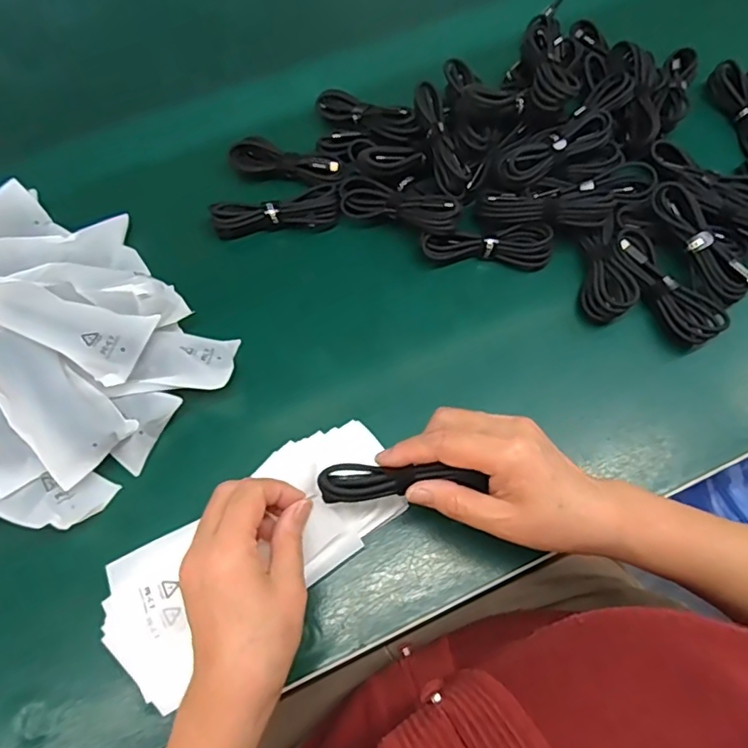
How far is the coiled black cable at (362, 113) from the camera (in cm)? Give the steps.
Edge pixels: (316, 103), (420, 130)
Physical size: about 9.9 cm
Size in the image = sqrt((420 - 316)^2 + (130 - 103)^2) = 107 px
Focal length: about 560 px
Distance = focal length * physical size / size in the image = 560 * 9.9 / 107 = 51.8 cm
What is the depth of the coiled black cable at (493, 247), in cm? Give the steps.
Edge pixels: (420, 246), (552, 246)
Physical size: about 11.4 cm
Size in the image = 552 - 420 = 132 px
Distance = focal length * physical size / size in the image = 560 * 11.4 / 132 = 48.4 cm
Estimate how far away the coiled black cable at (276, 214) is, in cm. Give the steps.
Edge pixels: (212, 227), (339, 205)
Physical size: about 11.3 cm
Size in the image = sqrt((339 - 212)^2 + (227 - 205)^2) = 129 px
Distance = focal length * physical size / size in the image = 560 * 11.3 / 129 = 49.1 cm
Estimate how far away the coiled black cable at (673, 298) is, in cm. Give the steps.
Edge pixels: (617, 239), (717, 335)
Physical size: about 11.3 cm
Size in the image = sqrt((717 - 617)^2 + (335 - 239)^2) = 139 px
Distance = focal length * physical size / size in the image = 560 * 11.3 / 139 = 45.5 cm
